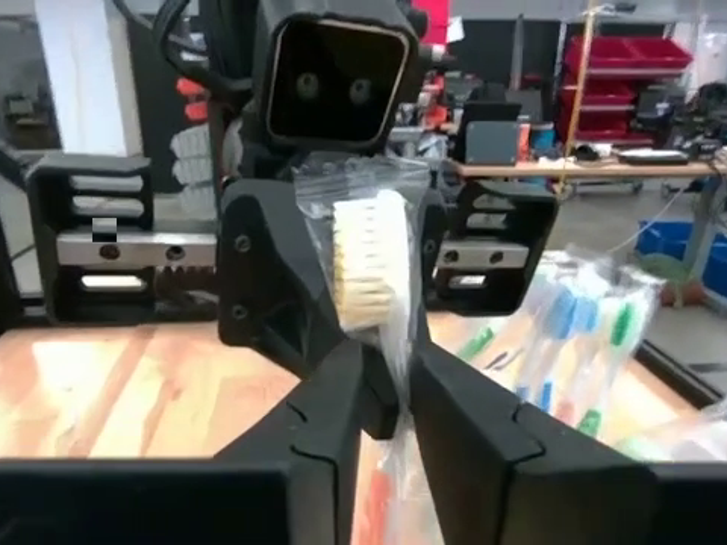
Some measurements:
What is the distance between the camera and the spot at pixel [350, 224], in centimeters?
12 cm
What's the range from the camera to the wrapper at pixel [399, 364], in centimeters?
11 cm
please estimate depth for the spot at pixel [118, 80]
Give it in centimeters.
412 cm
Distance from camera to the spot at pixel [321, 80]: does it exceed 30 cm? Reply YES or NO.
NO
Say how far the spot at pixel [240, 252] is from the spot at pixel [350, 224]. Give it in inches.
2 in
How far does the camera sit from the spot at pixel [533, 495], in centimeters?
5 cm
